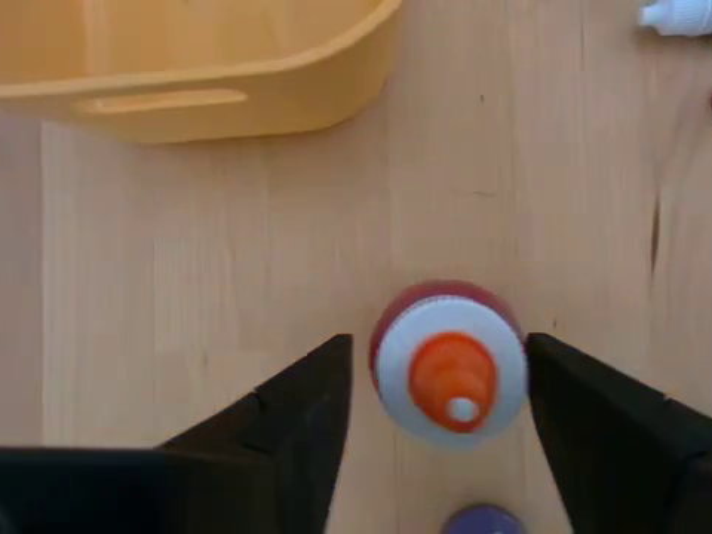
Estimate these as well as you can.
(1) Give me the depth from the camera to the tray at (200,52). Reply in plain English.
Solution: The tray at (200,52) sits 19.4 cm from the camera.
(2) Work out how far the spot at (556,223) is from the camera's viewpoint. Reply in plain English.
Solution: From the viewpoint of this photo, the spot at (556,223) is 18.0 cm away.
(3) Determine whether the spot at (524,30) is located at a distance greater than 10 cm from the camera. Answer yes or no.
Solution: Yes.
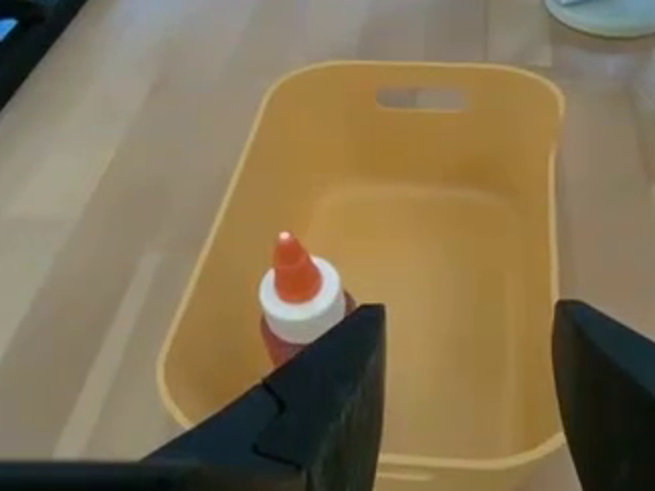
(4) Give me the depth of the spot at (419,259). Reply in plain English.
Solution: The spot at (419,259) sits 35.4 cm from the camera.
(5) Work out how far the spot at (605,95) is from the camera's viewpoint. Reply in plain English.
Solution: From the viewpoint of this photo, the spot at (605,95) is 42.2 cm away.
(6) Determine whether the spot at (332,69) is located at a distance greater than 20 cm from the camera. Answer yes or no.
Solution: Yes.
